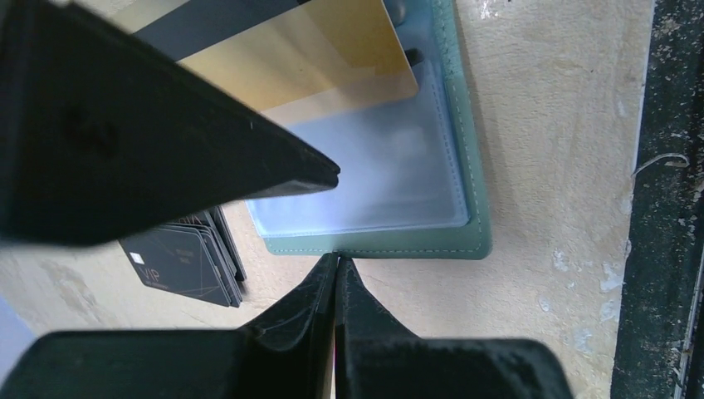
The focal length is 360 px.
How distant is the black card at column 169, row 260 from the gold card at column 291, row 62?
~168 millimetres.
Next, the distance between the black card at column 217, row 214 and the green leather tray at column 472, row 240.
~134 millimetres.
